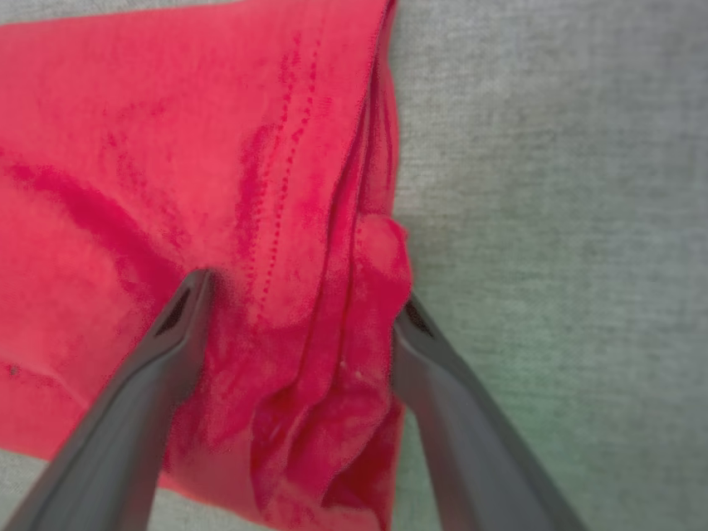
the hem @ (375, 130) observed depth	3.7 inches
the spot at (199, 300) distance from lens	3.5 inches
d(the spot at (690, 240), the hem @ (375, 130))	2.7 inches
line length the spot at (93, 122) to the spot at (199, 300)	2.4 inches
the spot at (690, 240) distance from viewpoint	3.7 inches
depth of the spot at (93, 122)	3.9 inches
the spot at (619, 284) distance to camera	3.8 inches
